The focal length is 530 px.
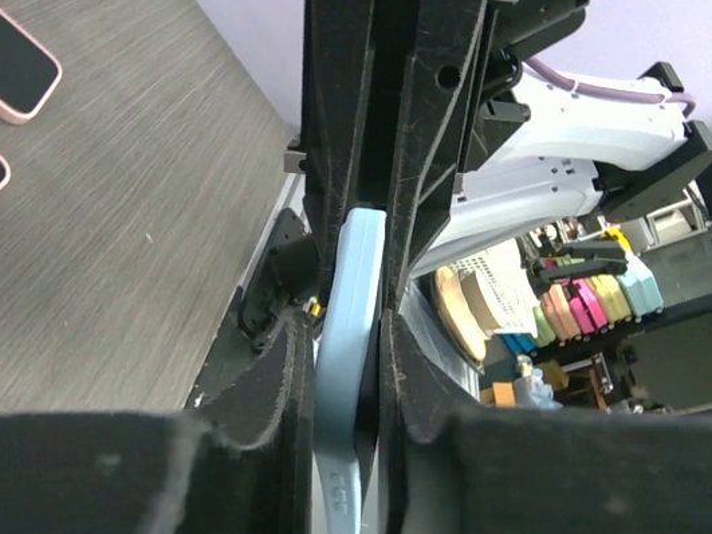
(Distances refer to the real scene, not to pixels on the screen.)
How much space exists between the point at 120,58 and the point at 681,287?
4.713 meters

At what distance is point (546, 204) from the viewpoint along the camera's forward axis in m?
0.481

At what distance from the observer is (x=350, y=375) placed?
4.68 inches

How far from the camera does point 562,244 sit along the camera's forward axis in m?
1.408

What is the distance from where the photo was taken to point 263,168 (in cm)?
63.5

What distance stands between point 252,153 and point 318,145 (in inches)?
17.47

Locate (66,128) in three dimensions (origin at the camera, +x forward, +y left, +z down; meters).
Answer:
(0.398, 0.222, -0.106)

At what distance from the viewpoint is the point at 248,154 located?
2.032ft

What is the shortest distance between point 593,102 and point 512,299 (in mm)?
840

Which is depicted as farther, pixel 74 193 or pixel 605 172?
pixel 605 172

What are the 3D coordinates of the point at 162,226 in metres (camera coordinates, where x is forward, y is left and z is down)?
(0.450, 0.166, -0.035)

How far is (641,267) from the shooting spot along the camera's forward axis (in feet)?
13.466

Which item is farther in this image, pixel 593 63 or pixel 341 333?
pixel 593 63

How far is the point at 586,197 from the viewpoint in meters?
0.476

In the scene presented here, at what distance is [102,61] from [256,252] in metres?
0.228

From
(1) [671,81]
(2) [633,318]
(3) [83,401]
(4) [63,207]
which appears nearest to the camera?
(3) [83,401]

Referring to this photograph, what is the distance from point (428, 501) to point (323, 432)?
0.220ft

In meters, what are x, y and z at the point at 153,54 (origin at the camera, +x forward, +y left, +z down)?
(0.529, 0.206, -0.217)

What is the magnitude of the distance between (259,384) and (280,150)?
63.5cm

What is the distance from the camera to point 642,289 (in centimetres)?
409.7

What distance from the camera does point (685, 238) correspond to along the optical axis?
4196 mm

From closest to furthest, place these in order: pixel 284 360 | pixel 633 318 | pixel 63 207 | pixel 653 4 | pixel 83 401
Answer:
pixel 284 360
pixel 83 401
pixel 63 207
pixel 653 4
pixel 633 318

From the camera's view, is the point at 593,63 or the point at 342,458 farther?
the point at 593,63
